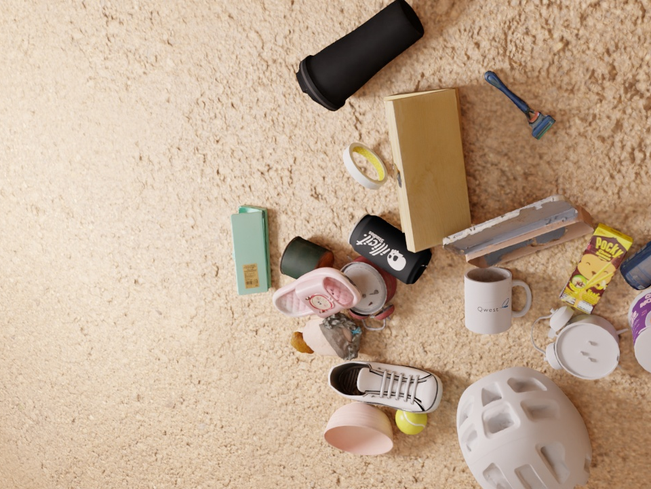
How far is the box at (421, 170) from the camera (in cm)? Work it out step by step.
Edge pixels: (420, 92), (439, 245)
Real span ≈ 26.3 cm
Apparent span = √((439 − 420)² + (245 − 92)²) = 154 px
Focal length ≈ 620 px
Depth = focal length × real span / apparent span = 620 × 26.3 / 154 = 105.9 cm
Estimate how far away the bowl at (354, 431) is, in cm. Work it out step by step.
Edge pixels: (324, 433), (393, 433)
Real span ≈ 14.7 cm
Apparent span = 393 − 324 = 69 px
Depth = focal length × real span / apparent span = 620 × 14.7 / 69 = 132.1 cm
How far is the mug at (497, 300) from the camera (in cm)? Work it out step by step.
Edge pixels: (464, 300), (531, 300)
Real span ≈ 12.1 cm
Apparent span = 531 − 464 = 67 px
Depth = focal length × real span / apparent span = 620 × 12.1 / 67 = 112.0 cm
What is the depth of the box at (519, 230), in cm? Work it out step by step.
Edge pixels: (459, 253), (585, 209)
Real span ≈ 21.9 cm
Apparent span = √((585 − 459)² + (253 − 209)²) = 133 px
Depth = focal length × real span / apparent span = 620 × 21.9 / 133 = 102.1 cm
